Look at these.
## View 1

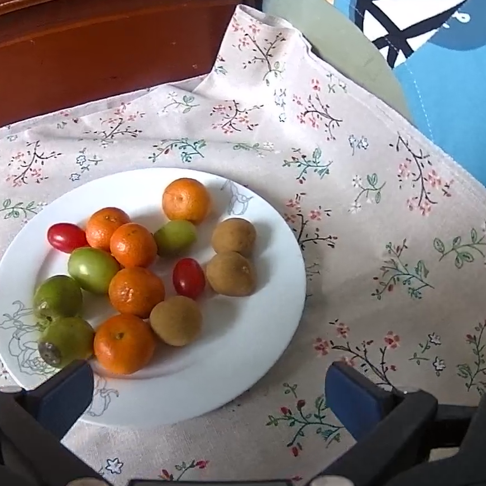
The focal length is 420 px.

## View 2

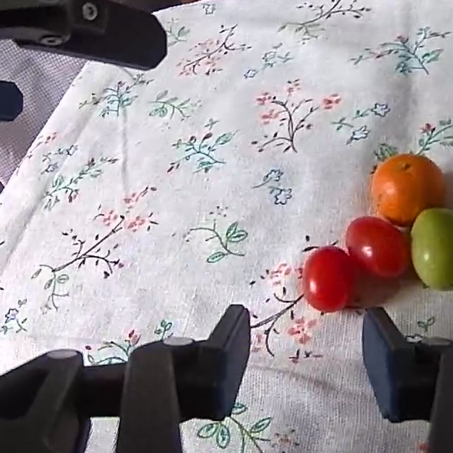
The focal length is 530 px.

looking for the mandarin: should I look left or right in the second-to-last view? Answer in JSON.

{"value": "left"}

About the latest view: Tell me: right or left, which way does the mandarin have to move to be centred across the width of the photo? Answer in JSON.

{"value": "left"}

